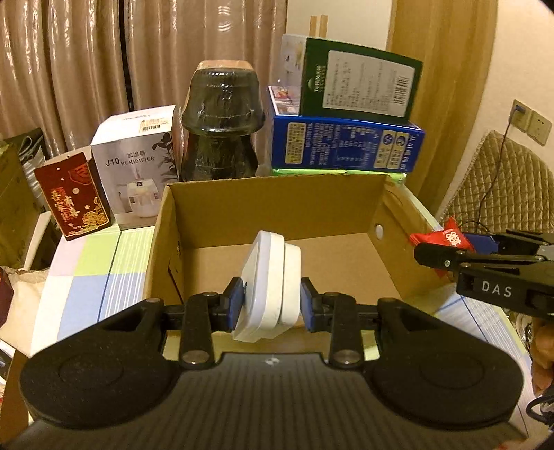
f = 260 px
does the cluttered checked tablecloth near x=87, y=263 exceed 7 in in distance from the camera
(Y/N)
Y

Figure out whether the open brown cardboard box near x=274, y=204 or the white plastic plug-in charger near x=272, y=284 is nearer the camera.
The white plastic plug-in charger

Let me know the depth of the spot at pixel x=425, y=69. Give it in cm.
Approximately 53.4 cm

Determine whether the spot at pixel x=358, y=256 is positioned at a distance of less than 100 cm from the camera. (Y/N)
Y

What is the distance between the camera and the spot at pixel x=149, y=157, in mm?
Approximately 357 mm

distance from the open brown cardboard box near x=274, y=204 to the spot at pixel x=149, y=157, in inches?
Approximately 8.1 in

